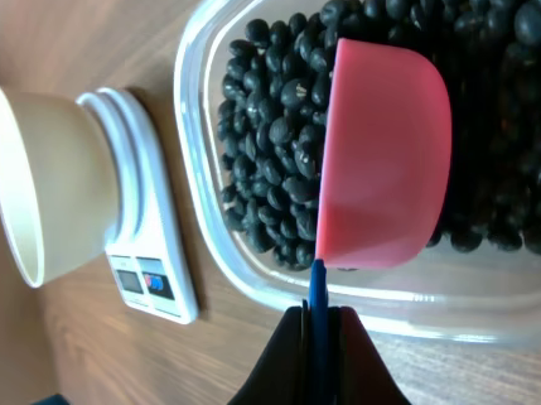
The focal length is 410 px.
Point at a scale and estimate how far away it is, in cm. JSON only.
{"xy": [145, 252], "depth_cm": 36.8}
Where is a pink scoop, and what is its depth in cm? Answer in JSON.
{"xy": [390, 135], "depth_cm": 10.9}
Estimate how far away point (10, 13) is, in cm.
67.9
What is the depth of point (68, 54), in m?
0.50
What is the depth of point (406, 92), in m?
0.11
